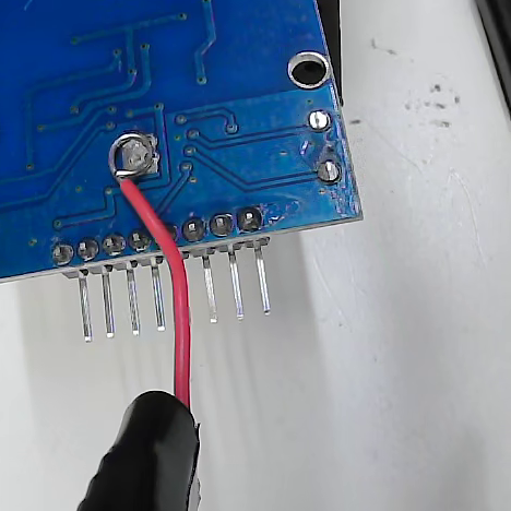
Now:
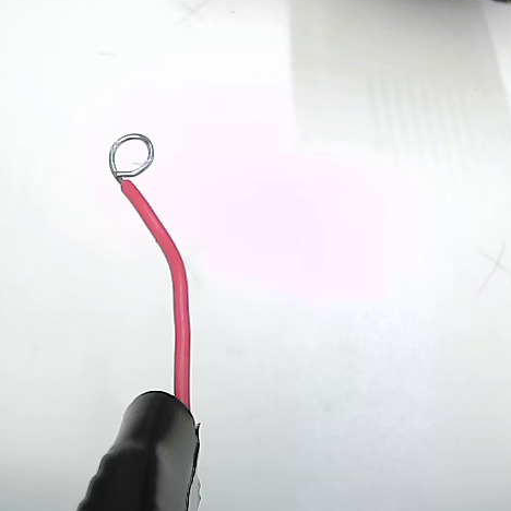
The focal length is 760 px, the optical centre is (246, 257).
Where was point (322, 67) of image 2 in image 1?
[56, 335]
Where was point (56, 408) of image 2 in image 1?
out of view
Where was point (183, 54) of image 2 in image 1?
out of view
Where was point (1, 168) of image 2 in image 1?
out of view
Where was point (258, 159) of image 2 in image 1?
[6, 489]
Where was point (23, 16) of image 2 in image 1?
out of view
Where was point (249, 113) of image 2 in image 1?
out of view
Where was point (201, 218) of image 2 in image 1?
out of view
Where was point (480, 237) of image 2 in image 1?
out of view
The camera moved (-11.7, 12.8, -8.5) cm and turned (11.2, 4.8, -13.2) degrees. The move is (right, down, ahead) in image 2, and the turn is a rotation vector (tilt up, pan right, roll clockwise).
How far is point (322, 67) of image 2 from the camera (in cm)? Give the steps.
Same point in image 1: (56, 335)
Lens distortion: too large to triangulate
Estimated depth ≈ 29.8 cm
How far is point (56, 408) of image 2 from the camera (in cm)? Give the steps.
Same point in image 1: out of view, so can't triangulate
Estimated depth ≈ 23.6 cm
